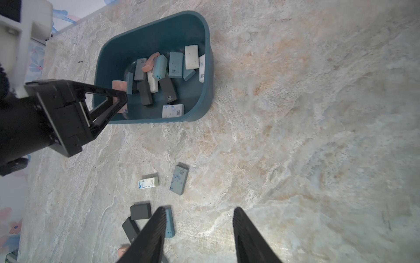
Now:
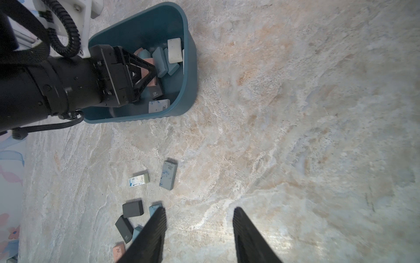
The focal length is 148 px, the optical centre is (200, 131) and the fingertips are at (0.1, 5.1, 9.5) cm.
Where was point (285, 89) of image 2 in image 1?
[302, 102]
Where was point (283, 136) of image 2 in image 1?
[298, 148]
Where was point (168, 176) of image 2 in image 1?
[179, 180]
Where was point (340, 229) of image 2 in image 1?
[355, 246]
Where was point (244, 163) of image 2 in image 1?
[257, 173]
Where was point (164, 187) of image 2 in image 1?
[174, 192]
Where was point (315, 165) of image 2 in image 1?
[331, 180]
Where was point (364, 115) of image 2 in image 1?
[382, 133]
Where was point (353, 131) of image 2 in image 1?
[370, 148]
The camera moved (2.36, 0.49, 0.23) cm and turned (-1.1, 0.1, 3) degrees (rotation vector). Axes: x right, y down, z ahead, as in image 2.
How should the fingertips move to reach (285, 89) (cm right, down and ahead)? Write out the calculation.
Same point in image 1: (302, 102)
Lens distortion: small
With the camera's turn undone = (302, 102) rotated by (1.1, -0.1, -3) degrees = (300, 94)
Parallax in x = 300 - 285 = 15 px
Pixels from centre = 300 - 200 = 100 px
Depth = (focal length × move right - pixels from centre × move ahead) / parallax = (148 × 2.36 - 100 × 0.23) / 15 = (349.28 - 23) / 15 = 326.28 / 15 = 21.8 cm
Right of the camera ≈ 12.6 cm
Down from the camera ≈ -5.8 cm
Offset = (right, down, depth) - fingertips = (12.6, -5.8, 21.8) - (0.1, 5.1, 9.5) = (12.5, -10.9, 12.3) cm
If I closed now, would that point be between the fingertips? no
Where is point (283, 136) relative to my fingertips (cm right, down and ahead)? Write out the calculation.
Same point in image 1: (298, 148)
Lens distortion: small
With the camera's turn undone = (298, 148) rotated by (1.1, -0.1, -3) degrees = (298, 140)
Parallax in x = 298 - 283 = 15 px
Pixels from centre = 298 - 200 = 98 px
Depth = (focal length × move right - pixels from centre × move ahead) / parallax = (148 × 2.36 - 98 × 0.23) / 15 = (349.28 - 22.54) / 15 = 326.74 / 15 = 21.8 cm
Right of the camera = (x - centre x) × depth / focal length = (283 - 200) × 21.8 / 148 = 12.2 cm
Down from the camera = (y - centre y) × depth / focal length = (136 - 131) × 21.8 / 148 = 0.7 cm
Offset = (right, down, depth) - fingertips = (12.2, 0.7, 21.8) - (0.1, 5.1, 9.5) = (12.1, -4.4, 12.3) cm
If I closed now, would that point be between the fingertips? no
